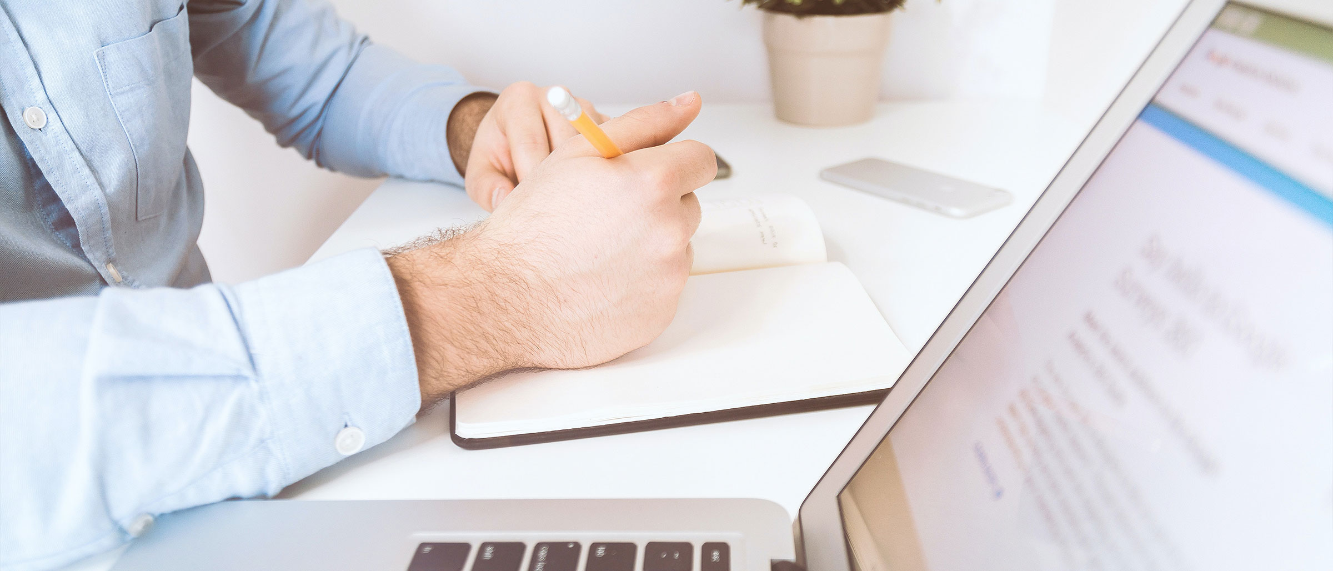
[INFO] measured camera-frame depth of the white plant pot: 72.0 centimetres.
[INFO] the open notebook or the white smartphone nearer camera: The open notebook.
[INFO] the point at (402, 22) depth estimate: 85.5 centimetres.
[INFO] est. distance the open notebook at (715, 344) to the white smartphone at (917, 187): 26.6 centimetres.
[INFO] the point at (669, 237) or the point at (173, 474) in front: The point at (173, 474).
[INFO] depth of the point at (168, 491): 29.9 centimetres.
